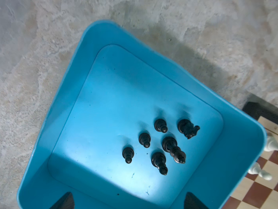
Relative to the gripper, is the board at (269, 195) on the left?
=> No
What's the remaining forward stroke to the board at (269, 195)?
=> 57mm
